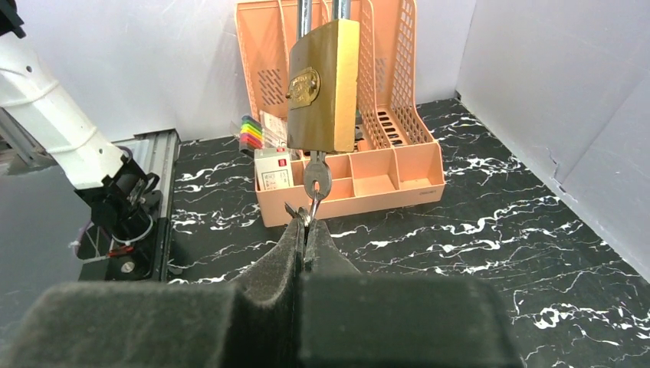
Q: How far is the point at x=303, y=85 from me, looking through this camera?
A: approximately 12.5 centimeters
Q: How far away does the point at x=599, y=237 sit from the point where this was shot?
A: approximately 54.7 centimeters
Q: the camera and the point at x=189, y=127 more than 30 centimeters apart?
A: yep
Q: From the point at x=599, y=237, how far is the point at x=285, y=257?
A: approximately 65.2 centimeters
